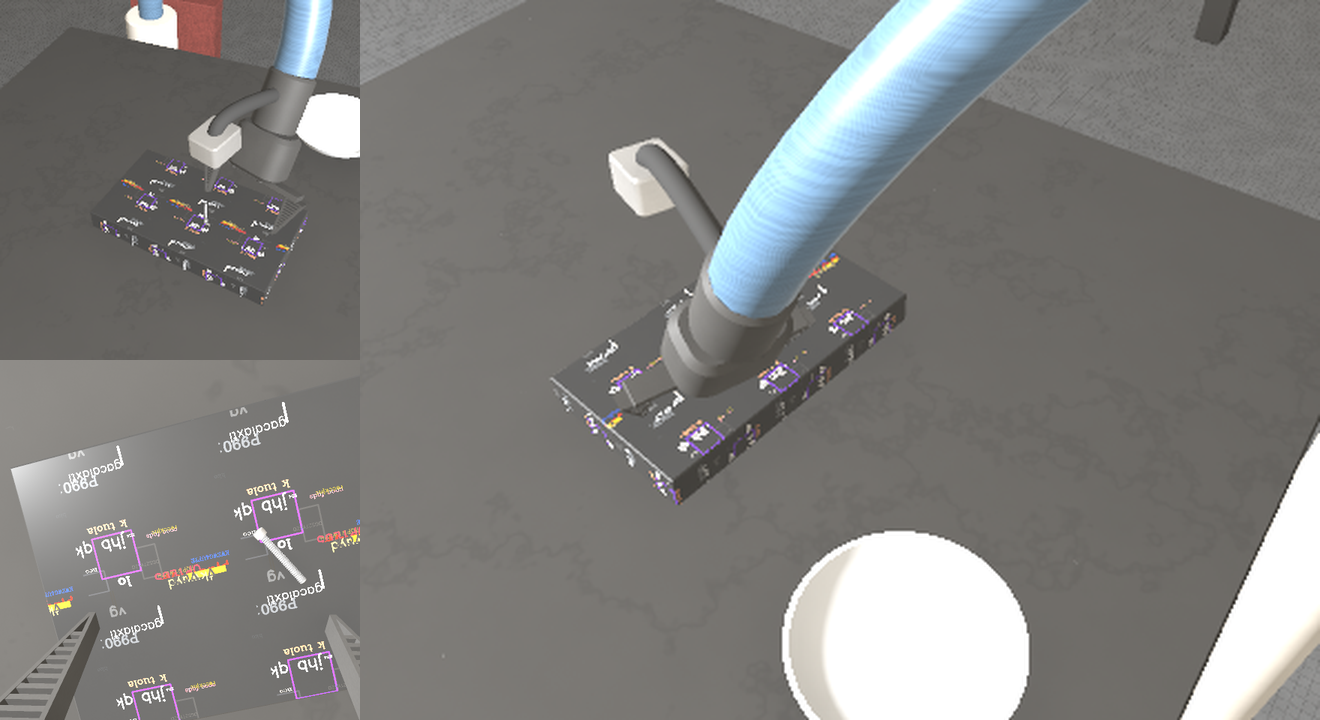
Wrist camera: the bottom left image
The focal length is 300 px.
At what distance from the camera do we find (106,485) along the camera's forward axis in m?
0.12

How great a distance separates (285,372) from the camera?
13.2 cm

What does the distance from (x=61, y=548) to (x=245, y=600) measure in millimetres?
77

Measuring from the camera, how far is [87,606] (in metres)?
0.12

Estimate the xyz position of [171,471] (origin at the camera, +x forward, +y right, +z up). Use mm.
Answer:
(116, -3, 27)

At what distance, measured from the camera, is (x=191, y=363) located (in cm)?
13.7

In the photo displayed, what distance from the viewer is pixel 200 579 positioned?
0.12 metres

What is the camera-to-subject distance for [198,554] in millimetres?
117

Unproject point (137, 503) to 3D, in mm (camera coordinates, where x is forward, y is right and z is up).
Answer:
(119, -16, 15)

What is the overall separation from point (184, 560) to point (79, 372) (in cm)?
10.3

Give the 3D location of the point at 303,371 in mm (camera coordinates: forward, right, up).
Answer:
(131, 56, 76)

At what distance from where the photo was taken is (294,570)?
109 mm

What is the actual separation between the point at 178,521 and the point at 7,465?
0.10 metres

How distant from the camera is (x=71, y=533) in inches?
4.84

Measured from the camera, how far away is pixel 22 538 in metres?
0.15
